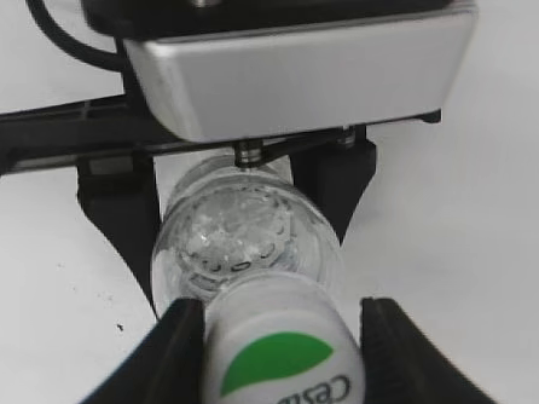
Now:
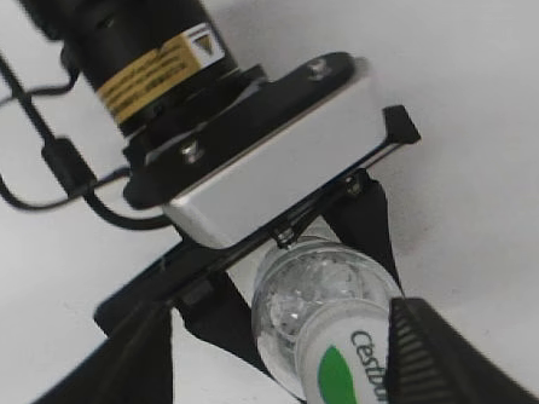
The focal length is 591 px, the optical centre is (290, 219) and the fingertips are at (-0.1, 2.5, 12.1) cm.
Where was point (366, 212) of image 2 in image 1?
[347, 172]
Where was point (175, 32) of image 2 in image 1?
out of view
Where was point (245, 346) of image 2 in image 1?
[135, 248]
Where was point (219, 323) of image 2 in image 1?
[118, 211]
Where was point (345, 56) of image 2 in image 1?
out of view
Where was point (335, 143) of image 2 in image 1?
[389, 80]
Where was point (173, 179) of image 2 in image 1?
[161, 16]
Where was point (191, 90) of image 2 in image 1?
out of view
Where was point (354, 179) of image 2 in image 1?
[351, 130]
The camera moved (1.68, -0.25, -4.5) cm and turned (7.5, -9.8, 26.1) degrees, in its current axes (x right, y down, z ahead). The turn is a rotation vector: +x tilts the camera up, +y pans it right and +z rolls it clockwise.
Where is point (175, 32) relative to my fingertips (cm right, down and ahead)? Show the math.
In image 1: out of view, so can't triangulate
Depth by eye ≈ 22.3 cm
Right of the camera = (x − centre x) × depth / focal length = (175 − 290) × 22.3 / 591 = -4.3 cm
Down from the camera = (y − centre y) × depth / focal length = (32 − 219) × 22.3 / 591 = -7.1 cm
Offset = (right, down, depth) − fingertips = (-4.3, -7.1, 22.3) − (-0.1, 2.5, 12.1) = (-4.2, -9.6, 10.2) cm
Would closing now pinch that exact spot? no
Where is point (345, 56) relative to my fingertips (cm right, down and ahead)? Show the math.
In image 1: out of view, so can't triangulate
Depth by eye ≈ 17.7 cm
Right of the camera = (x − centre x) × depth / focal length = (345 − 290) × 17.7 / 591 = 1.6 cm
Down from the camera = (y − centre y) × depth / focal length = (56 − 219) × 17.7 / 591 = -4.9 cm
Offset = (right, down, depth) − fingertips = (1.6, -4.9, 17.7) − (-0.1, 2.5, 12.1) = (1.7, -7.4, 5.6) cm
Would closing now pinch that exact spot? no
